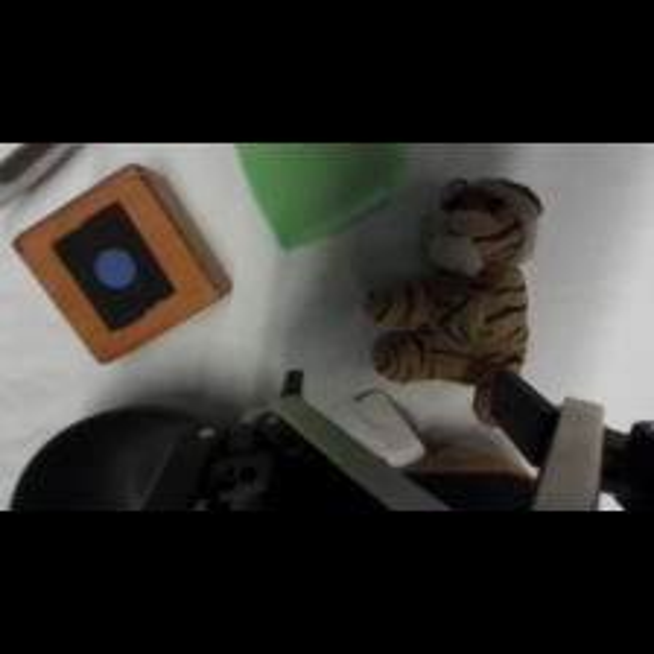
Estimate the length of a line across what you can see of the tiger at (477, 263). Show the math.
True size ≈ 12.6 cm
Opposite edges: (422, 381), (513, 186)
Size in pixels = √((513 - 422)² + (381 - 186)²) = 215 px
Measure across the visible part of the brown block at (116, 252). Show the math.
True size ≈ 8.7 cm
Opposite edges: (80, 196), (165, 329)
Size in pixels = √((165 - 80)² + (329 - 196)²) = 158 px
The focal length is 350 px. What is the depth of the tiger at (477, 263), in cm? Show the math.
Depth = focal length × true size / size in pixels = 350 × 12.6 / 215 = 20.5 cm
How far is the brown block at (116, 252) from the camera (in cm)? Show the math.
Depth = focal length × true size / size in pixels = 350 × 8.7 / 158 = 19.3 cm
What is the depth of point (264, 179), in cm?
21.3
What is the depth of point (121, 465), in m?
0.256
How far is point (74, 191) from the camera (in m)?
0.230
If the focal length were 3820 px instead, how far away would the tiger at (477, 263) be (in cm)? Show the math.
Depth = focal length × true size / size in pixels = 3820 × 12.6 / 215 = 223.9 cm
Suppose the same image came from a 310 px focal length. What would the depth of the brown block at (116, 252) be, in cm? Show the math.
Depth = focal length × true size / size in pixels = 310 × 8.7 / 158 = 17.1 cm
